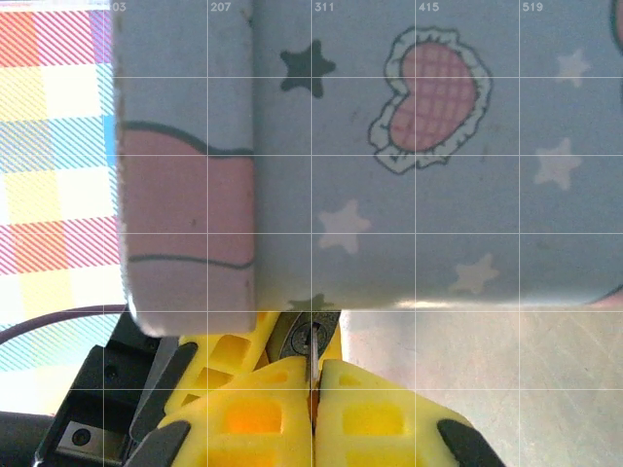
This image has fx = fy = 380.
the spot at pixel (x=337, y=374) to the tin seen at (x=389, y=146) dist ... 51 mm.
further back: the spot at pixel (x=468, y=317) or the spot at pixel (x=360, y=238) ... The spot at pixel (x=468, y=317).
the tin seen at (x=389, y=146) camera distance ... 50 mm.
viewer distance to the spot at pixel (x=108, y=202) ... 676 mm.
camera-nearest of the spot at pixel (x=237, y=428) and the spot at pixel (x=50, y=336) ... The spot at pixel (x=237, y=428).
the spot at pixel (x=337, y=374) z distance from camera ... 80 mm.
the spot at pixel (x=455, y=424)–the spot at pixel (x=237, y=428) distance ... 38 mm.
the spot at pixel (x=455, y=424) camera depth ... 62 mm.
